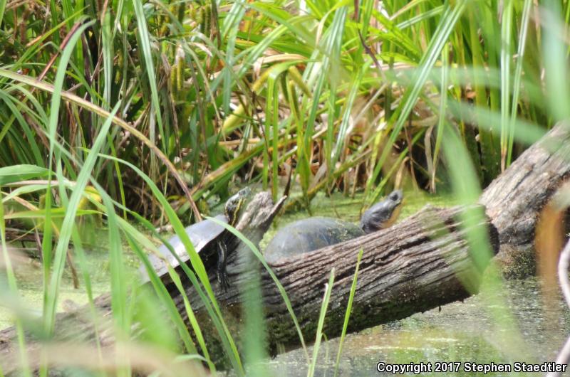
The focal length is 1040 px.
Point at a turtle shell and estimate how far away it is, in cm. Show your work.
Position in the image: (309, 236)
Edges: (265, 248), (358, 226)
Apparent span = √((358 - 265)² + (248 - 226)²) = 96 px
Actual span ≈ 17.6 cm
Distance = focal length · actual span / apparent span = 1040 · 17.6 / 96 = 190.7 cm
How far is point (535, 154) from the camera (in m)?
1.573
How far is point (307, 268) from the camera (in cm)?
144.0
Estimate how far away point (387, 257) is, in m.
1.451
